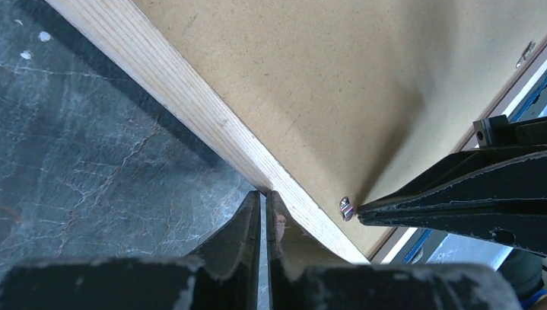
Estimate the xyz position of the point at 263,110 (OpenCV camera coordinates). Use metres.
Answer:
(-0.004, -0.019, 0.139)

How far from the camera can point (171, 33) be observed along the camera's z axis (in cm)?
10.4

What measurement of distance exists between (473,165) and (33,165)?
217 mm

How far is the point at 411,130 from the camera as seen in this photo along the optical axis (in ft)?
0.730

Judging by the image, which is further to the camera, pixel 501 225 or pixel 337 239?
pixel 337 239

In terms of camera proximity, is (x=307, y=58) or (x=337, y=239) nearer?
(x=307, y=58)

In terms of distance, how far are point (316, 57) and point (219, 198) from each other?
0.079m

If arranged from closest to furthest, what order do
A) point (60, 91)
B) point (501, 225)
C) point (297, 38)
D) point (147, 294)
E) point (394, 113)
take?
point (147, 294), point (60, 91), point (297, 38), point (501, 225), point (394, 113)

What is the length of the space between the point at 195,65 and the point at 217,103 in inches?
0.60

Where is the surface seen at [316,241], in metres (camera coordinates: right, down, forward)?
(0.011, 0.023, 0.089)

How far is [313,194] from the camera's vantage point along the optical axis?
0.186m

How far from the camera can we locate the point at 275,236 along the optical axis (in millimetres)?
91

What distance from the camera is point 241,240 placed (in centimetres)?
8.8

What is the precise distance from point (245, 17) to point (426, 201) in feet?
0.455

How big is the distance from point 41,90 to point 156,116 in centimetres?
3.7

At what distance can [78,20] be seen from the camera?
0.269ft

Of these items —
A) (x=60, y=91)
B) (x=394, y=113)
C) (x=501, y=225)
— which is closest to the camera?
(x=60, y=91)

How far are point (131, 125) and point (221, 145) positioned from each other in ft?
0.109

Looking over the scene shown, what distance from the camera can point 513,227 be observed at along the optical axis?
0.156 meters

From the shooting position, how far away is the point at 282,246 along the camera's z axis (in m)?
0.084

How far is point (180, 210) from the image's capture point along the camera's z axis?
14.8cm

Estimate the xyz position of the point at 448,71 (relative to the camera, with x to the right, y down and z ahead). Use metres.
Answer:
(0.115, -0.054, 0.217)
